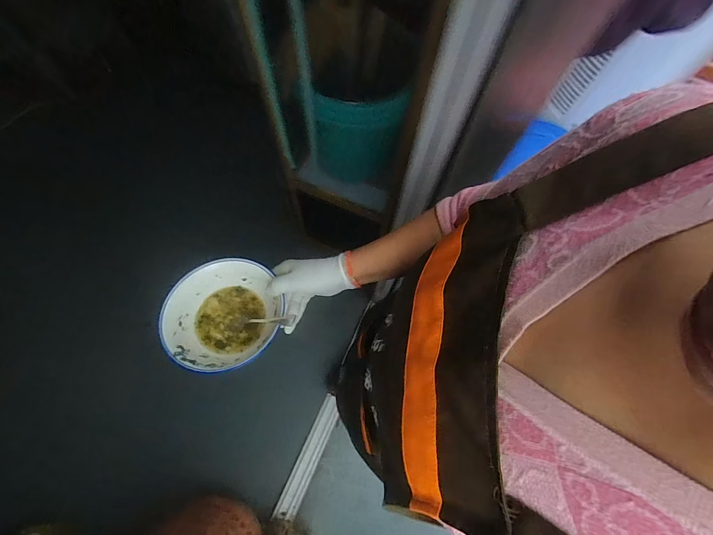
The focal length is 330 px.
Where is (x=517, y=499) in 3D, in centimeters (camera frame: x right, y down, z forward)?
(10.2, 14.7, 21.1)

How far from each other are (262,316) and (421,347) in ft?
1.15

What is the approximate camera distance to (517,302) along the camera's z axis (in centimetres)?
23.4

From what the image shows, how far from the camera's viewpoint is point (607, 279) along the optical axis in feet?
0.64

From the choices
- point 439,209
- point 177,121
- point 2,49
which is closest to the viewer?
point 439,209

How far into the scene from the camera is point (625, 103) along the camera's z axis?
236mm

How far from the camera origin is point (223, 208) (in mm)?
2478

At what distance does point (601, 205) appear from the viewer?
0.727ft

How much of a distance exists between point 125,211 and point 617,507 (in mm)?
2747

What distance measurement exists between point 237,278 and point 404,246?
290mm

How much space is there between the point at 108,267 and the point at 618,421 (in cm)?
273.1

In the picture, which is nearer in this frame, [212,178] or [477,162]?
[477,162]

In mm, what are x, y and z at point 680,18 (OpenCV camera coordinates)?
(485, -373, 497)

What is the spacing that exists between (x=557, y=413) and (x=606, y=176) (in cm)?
15.5

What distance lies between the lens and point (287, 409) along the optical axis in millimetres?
2077

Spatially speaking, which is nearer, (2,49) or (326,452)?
(326,452)

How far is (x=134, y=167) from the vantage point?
2134mm

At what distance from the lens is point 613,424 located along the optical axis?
0.17m

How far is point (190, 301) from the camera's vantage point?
537 millimetres

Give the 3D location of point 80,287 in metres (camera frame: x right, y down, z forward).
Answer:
(-1.715, 0.125, 2.064)

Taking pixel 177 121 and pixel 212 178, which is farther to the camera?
pixel 212 178

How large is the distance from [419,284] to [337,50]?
2.725 ft

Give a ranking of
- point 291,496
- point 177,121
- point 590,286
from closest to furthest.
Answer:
point 590,286, point 291,496, point 177,121
